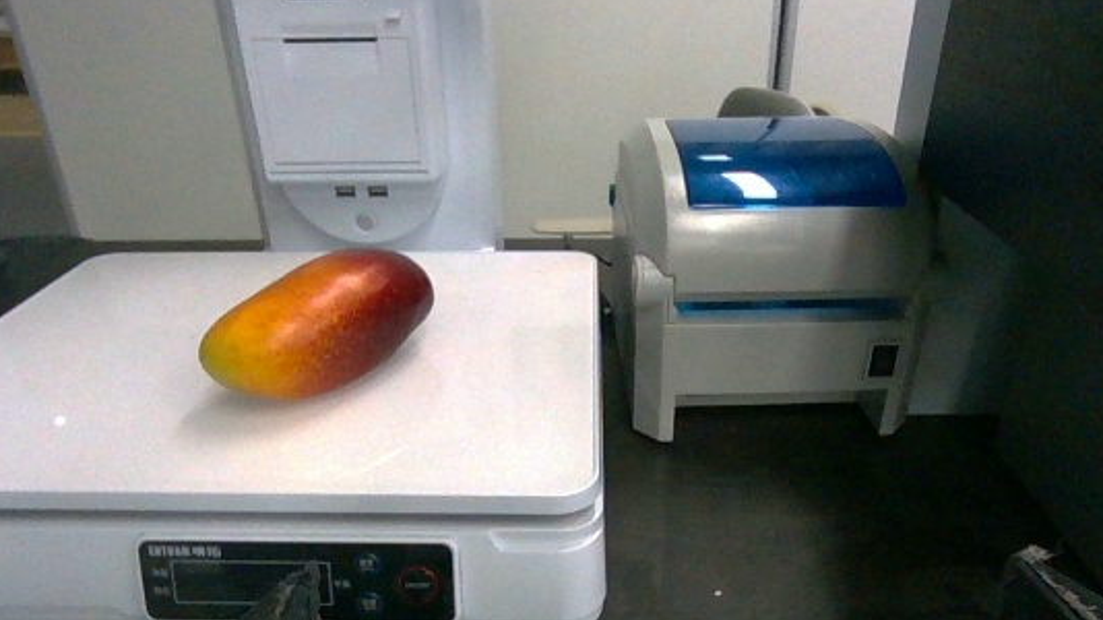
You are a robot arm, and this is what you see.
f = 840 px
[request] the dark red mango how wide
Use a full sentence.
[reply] Measured across, the dark red mango comes to 58 millimeters.
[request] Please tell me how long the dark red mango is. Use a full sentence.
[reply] A ruler laid along the dark red mango would read about 111 millimeters.
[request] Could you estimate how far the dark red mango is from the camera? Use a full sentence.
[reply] From where the picture was taken, the dark red mango is about 377 millimeters away.
